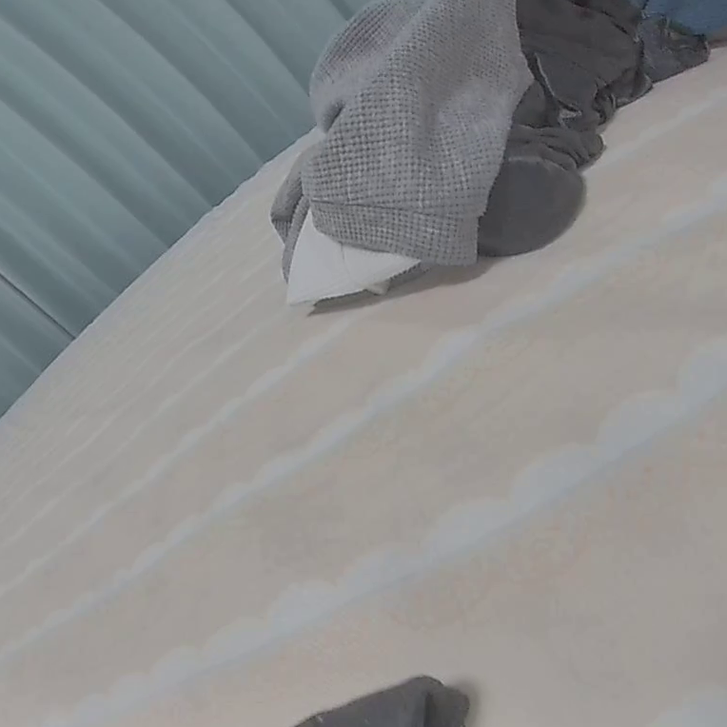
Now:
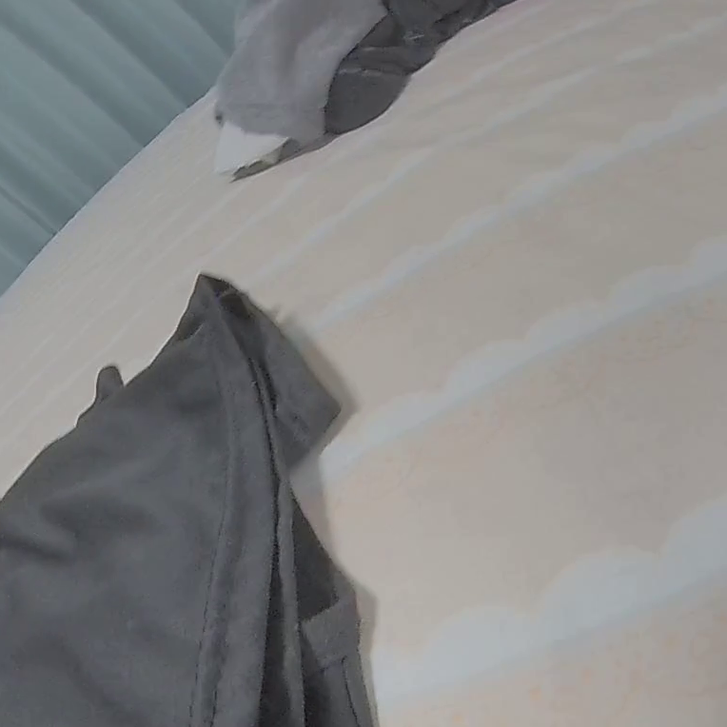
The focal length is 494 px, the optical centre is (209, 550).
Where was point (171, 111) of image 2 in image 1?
[198, 210]
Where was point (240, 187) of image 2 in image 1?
[333, 328]
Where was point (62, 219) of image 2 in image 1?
[81, 322]
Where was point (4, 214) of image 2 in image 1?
[18, 314]
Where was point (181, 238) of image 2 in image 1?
[239, 400]
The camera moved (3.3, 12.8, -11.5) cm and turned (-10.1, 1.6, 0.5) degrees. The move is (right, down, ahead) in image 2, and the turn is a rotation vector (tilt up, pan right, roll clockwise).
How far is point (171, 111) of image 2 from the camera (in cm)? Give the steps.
Match in image 1: (198, 210)
Lens distortion: too large to triangulate
Depth ≈ 114.0 cm
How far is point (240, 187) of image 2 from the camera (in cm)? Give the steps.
Match in image 1: (333, 328)
Lens distortion: too large to triangulate
Depth ≈ 34.4 cm
